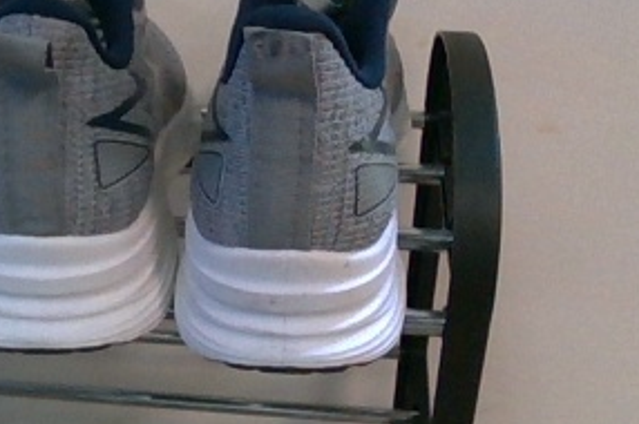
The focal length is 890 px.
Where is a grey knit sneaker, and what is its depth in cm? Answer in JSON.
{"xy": [289, 284], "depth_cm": 29.6}
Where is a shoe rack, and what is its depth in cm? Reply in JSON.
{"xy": [463, 161], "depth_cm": 30.1}
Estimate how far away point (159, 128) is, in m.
0.331
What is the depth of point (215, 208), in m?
0.300
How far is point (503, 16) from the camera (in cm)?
48.6
